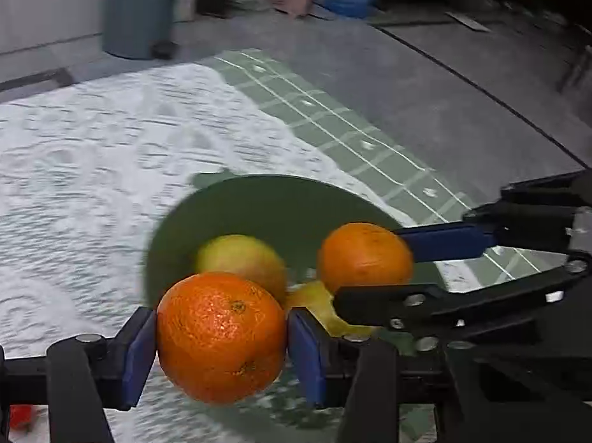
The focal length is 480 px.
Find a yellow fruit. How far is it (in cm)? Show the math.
Position in the image: (243, 256)
Edges: (202, 247), (286, 277)
Size in pixels = sqrt((286 - 202)^2 + (277 - 247)^2) = 89 px
True size: about 5.9 cm
Distance from the camera = focal length * true size / size in pixels = 480 * 5.9 / 89 = 31.8 cm
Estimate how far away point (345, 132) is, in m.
0.56
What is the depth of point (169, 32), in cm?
150.6
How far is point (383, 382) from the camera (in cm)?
8.4
